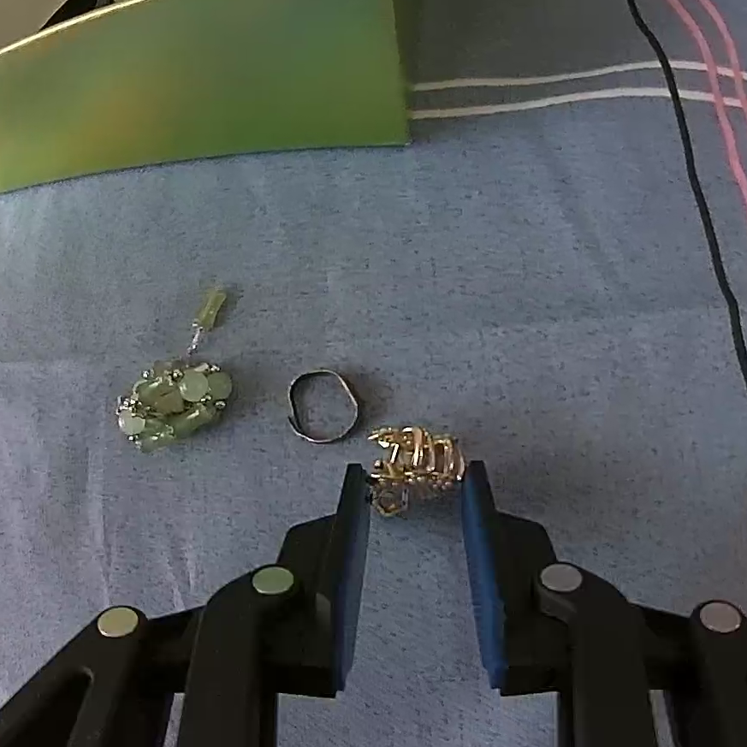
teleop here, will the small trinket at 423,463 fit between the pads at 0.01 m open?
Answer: no
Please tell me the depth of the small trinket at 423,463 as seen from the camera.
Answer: ~11.8 cm
